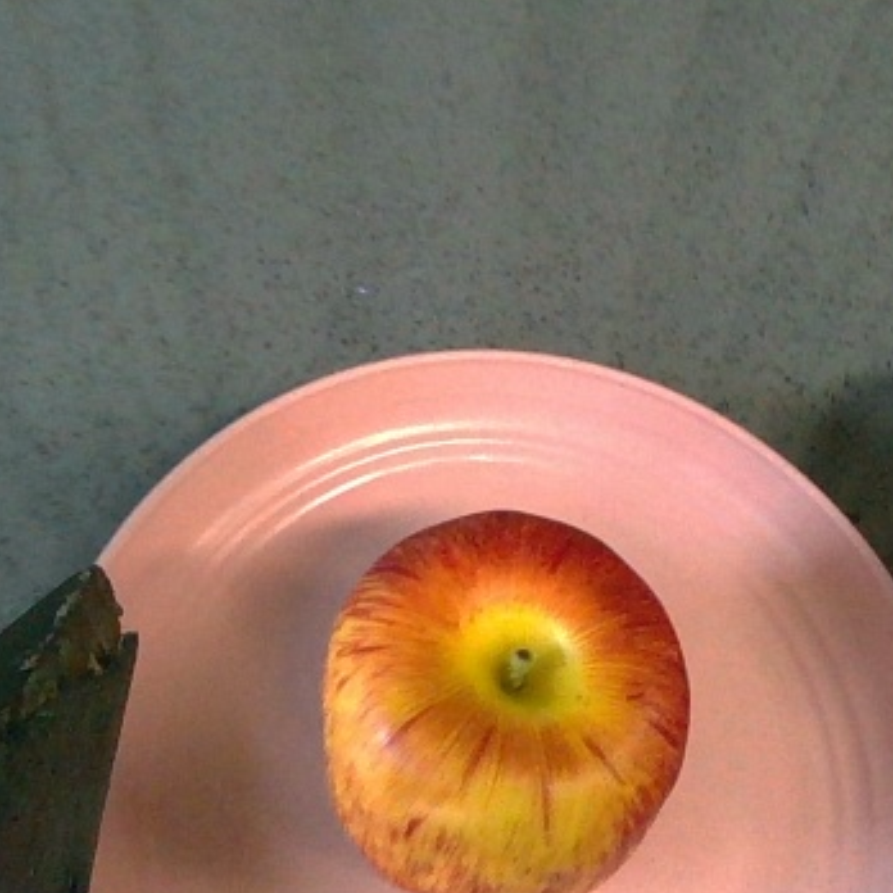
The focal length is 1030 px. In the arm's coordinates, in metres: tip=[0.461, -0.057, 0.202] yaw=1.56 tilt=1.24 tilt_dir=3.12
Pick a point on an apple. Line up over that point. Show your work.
Apple: at (504, 660)
Where the gripper would land: (468, 841)
Offset right in the image ≈ 0.007 m
Offset up in the image ≈ 0.029 m
Image right, in the arm's axes = (cos(yaw), sin(yaw)) = (cos(1.56), sin(1.56)) = (0.011, 1.000)
Image up, in the arm's axes = (-sin(yaw), cos(yaw)) = (-1.000, 0.011)
Move = offset right × image right + offset up × image up = 0.007 × (0.011, 1.000) + 0.029 × (-1.000, 0.011) = (-0.029, 0.007) m
New position = tip + move = (0.461, -0.057) + (-0.029, 0.007) = (0.432, -0.050) m
Length of the move = √((-0.029)² + 0.007²) = 0.030 m
Already lined up (within 0.02 m)? 0.030 ≥ 0.02, so no
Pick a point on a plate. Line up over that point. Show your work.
Plate: at (812, 840)
Where the gripper would land: (468, 841)
Offset right in the image ≈ 0.081 m
Offset up in the image ≈ 0.018 m
Image right, in the arm's axes = (cos(yaw), sin(yaw)) = (cos(1.56), sin(1.56)) = (0.011, 1.000)
Image up, in the arm's axes = (-sin(yaw), cos(yaw)) = (-1.000, 0.011)
Move = offset right × image right + offset up × image up = 0.081 × (0.011, 1.000) + 0.018 × (-1.000, 0.011) = (-0.017, 0.081) m
New position = tip + move = (0.461, -0.057) + (-0.017, 0.081) = (0.444, 0.024) m
Length of the move = √((-0.017)² + 0.081²) = 0.083 m
Already lined up (within 0.02 m)? 0.083 ≥ 0.02, so no
